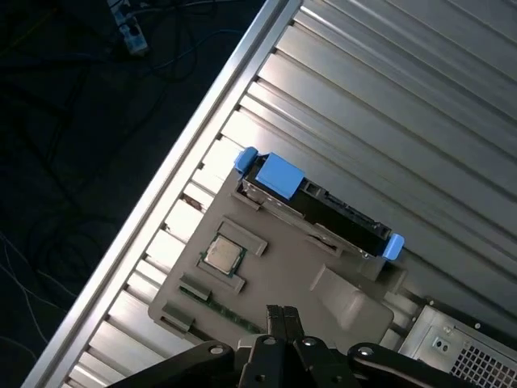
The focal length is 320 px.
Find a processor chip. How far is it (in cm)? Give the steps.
Location: (223, 256)
Edge pixels: (209, 246), (238, 263)
Apparent size = √((238 − 209)² + (263 − 246)²) = 34 px
Physical size ≈ 3.6 cm
Depth = focal length × physical size ÷ apparent size = 320 × 3.6 ÷ 34 = 33.9 cm
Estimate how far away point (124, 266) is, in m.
0.36
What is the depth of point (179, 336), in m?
0.33
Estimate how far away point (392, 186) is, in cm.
36.7
